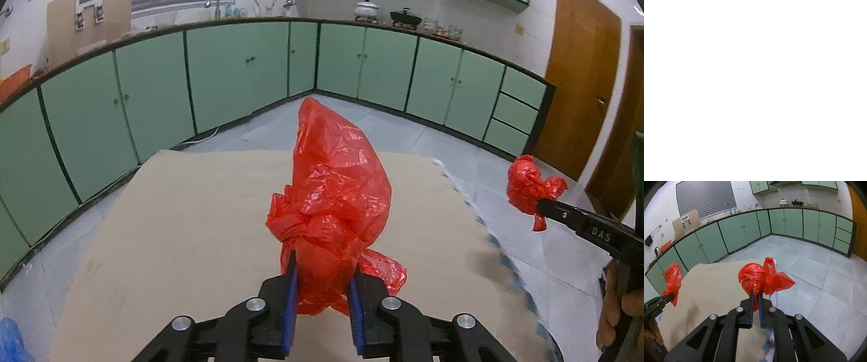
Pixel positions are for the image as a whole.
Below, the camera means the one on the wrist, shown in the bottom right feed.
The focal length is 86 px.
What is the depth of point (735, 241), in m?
1.615
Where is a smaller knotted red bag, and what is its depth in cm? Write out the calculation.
Location: (754, 277)
Opposite edges: (751, 262), (772, 294)
Size in pixels = sqrt((772 - 751)^2 + (294 - 262)^2) = 38 px
Real size ≈ 6.0 cm
Depth = focal length * real size / size in pixels = 86 * 6.0 / 38 = 13.6 cm
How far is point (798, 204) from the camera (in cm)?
130.4
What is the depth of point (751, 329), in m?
0.165
